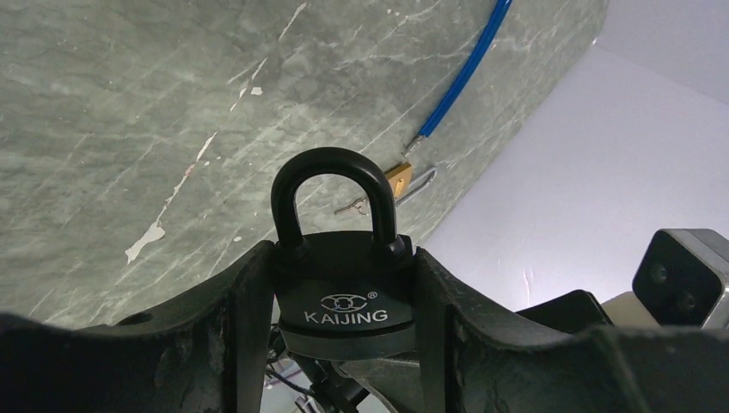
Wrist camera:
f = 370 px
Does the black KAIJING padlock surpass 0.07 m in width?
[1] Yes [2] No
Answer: 2
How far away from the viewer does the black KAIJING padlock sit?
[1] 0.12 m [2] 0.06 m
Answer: 1
